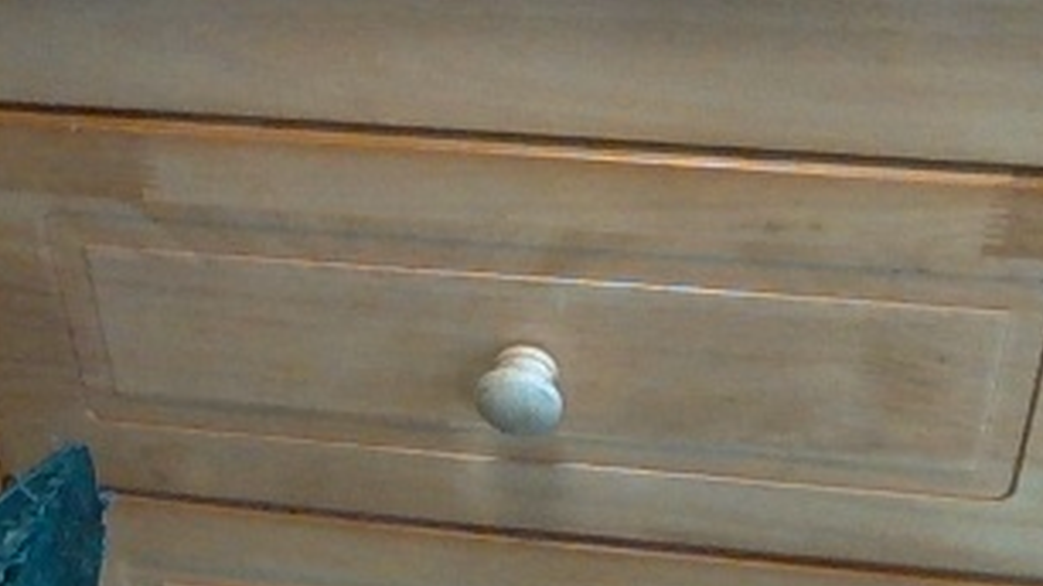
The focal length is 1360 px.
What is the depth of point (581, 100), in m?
0.344
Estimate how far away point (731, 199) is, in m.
0.355
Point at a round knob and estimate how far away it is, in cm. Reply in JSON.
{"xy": [516, 396], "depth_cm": 38.5}
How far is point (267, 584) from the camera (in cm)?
46.4
